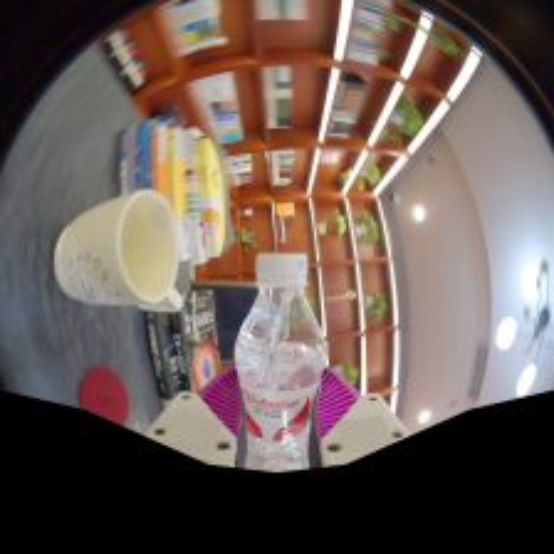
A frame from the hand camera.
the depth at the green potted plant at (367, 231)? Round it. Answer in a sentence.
In camera coordinates, the green potted plant at (367, 231) has a depth of 88 inches.
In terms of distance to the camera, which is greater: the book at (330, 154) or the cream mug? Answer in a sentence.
Of the two, the book at (330, 154) and the cream mug, the farther is the book.
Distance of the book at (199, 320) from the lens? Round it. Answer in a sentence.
The distance between the lens and the book at (199, 320) is 15 inches.
